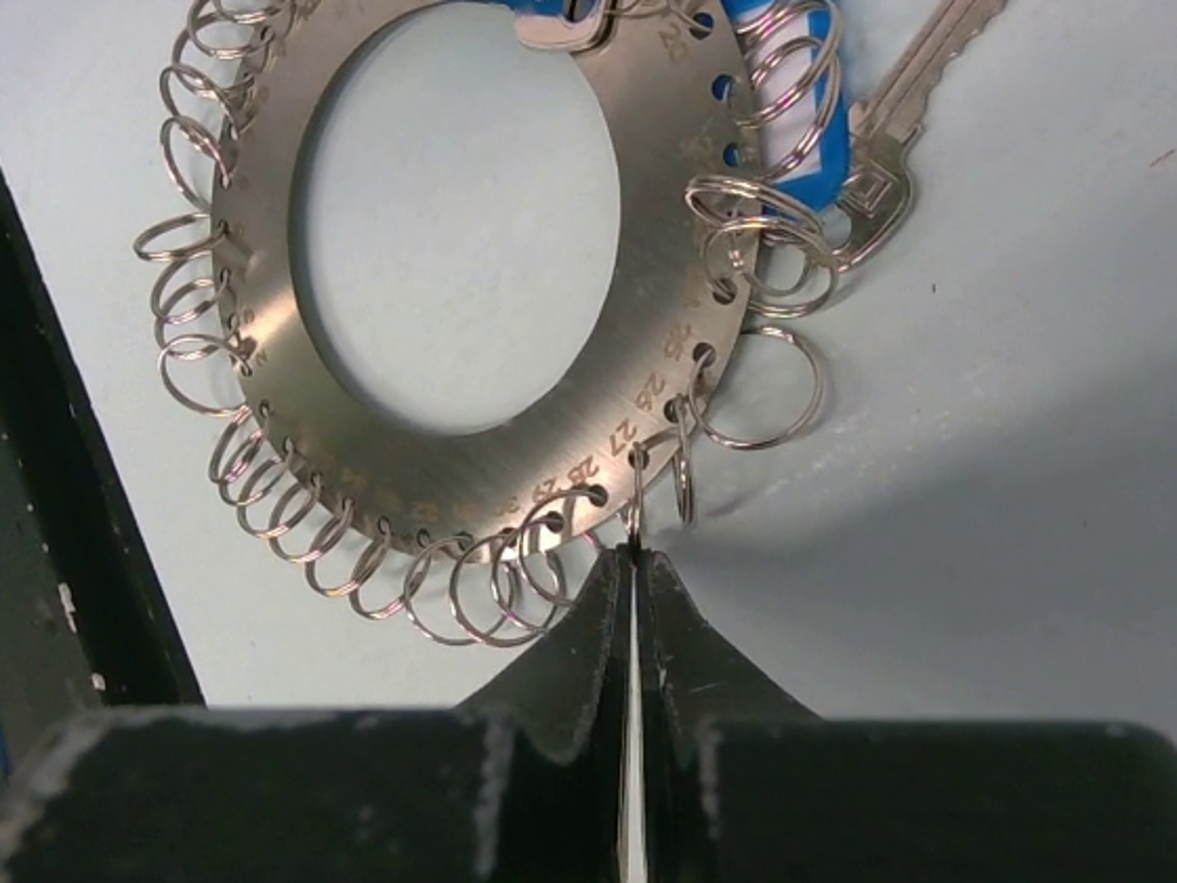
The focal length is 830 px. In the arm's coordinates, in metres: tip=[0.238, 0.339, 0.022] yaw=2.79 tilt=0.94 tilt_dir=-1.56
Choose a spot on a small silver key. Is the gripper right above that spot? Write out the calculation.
Small silver key: at (877, 190)
Where the gripper would land: (654, 561)
Offset right in the picture ≈ 0.042 m
Offset up in the picture ≈ 0.062 m
Picture right, in the arm's axes = (cos(yaw), sin(yaw)) = (cos(2.79), sin(2.79)) = (-0.939, 0.344)
Picture up, in the arm's axes = (-sin(yaw), cos(yaw)) = (-0.344, -0.939)
Move = offset right × picture right + offset up × picture up = 0.042 × (-0.939, 0.344) + 0.062 × (-0.344, -0.939) = (-0.061, -0.044) m
New position = tip + move = (0.238, 0.339) + (-0.061, -0.044) = (0.177, 0.295) m
Length of the move = √((-0.061)² + (-0.044)²) = 0.075 m
Lined up (within 0.02 m)? 0.075 ≥ 0.02, so no
